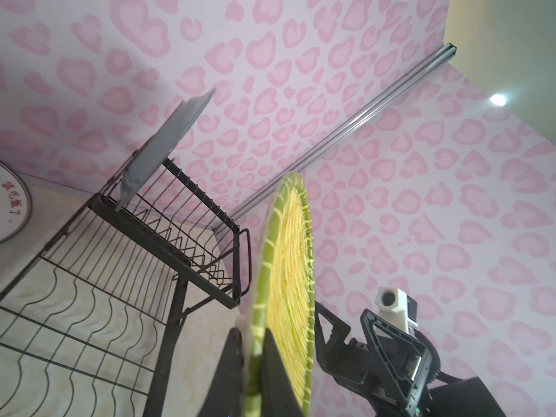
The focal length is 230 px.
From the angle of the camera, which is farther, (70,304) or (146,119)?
(146,119)

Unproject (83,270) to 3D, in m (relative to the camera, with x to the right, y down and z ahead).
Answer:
(-0.374, 0.112, 0.404)

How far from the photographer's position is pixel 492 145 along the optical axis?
2.240 feet

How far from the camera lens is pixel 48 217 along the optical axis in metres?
0.414

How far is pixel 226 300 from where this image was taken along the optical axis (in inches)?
14.84

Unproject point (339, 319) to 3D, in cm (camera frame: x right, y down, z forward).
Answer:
(8.6, 15.2, 35.4)

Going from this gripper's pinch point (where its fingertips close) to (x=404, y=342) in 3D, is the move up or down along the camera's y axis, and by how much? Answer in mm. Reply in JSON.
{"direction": "down", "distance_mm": 86}

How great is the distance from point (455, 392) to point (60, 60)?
707mm

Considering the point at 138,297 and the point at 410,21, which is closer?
the point at 138,297

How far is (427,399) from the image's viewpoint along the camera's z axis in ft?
1.002

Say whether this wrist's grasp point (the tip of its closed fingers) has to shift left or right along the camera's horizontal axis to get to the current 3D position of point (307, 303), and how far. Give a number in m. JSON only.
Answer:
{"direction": "right", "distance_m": 0.039}

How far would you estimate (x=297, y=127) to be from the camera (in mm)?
739

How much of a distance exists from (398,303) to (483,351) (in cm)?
44.2

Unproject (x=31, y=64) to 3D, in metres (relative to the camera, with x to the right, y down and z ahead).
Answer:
(-0.389, -0.214, 0.320)

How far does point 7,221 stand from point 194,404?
19.45 inches

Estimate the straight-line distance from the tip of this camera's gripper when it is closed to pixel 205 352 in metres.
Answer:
0.600

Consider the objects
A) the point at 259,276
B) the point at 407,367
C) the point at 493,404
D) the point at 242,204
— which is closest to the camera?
the point at 259,276

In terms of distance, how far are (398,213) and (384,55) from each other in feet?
1.366

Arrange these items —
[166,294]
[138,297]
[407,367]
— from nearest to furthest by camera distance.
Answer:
1. [407,367]
2. [138,297]
3. [166,294]

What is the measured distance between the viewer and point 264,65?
53.1 cm

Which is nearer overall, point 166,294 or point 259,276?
point 259,276

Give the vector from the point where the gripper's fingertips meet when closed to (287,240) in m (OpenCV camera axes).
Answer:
(0.019, -0.028, 0.085)

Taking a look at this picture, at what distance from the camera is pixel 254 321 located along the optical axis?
0.269ft

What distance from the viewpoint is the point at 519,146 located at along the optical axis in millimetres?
661

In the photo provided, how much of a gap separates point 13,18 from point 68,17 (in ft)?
0.222

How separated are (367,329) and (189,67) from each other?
50.7cm

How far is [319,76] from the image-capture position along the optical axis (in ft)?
2.085
